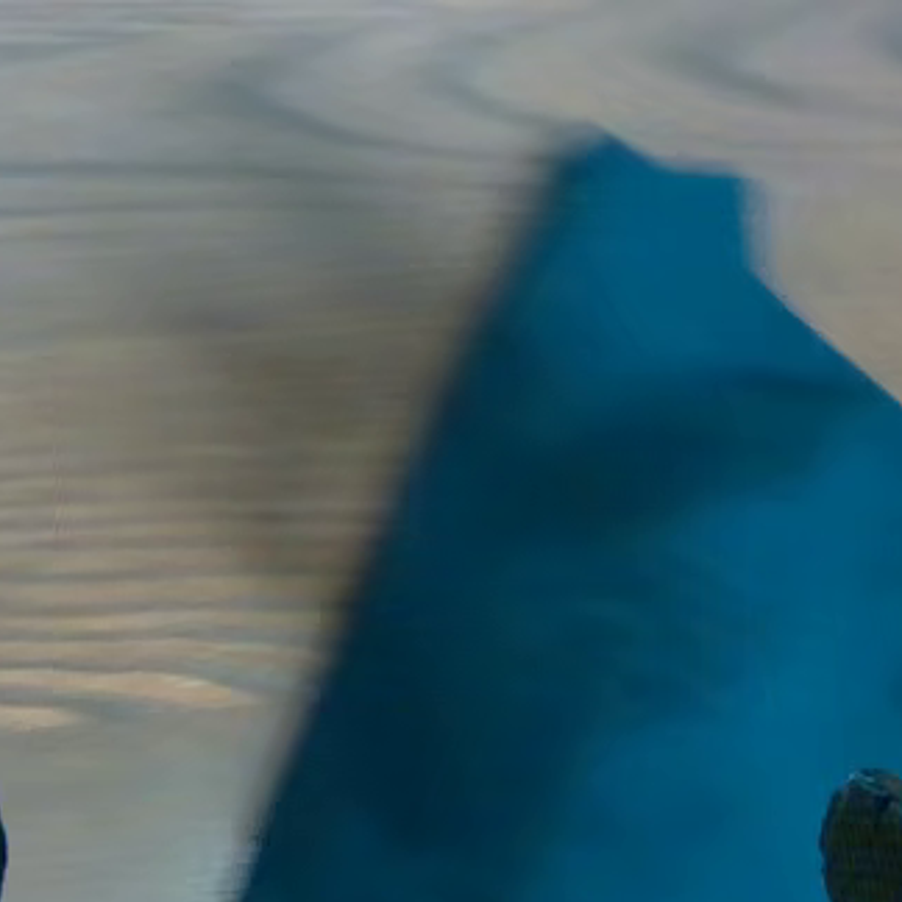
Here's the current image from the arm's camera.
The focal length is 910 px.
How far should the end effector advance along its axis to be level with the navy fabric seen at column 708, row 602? ~203 mm
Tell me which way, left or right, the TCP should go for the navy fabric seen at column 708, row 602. Right
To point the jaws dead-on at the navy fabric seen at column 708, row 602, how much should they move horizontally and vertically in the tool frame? Right by 104 mm, then down by 101 mm
